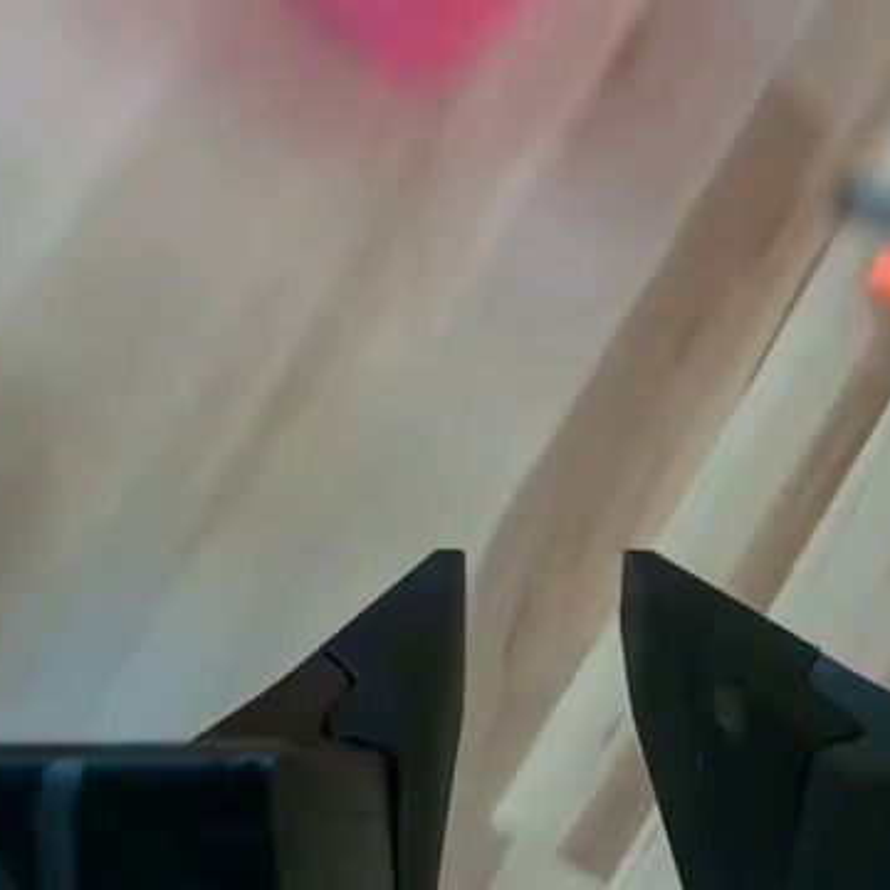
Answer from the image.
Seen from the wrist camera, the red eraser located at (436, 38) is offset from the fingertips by 2.3 centimeters left.
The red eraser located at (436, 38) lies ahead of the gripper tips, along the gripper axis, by 14.5 centimeters.
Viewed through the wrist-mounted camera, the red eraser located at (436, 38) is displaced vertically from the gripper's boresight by 8.7 centimeters up.
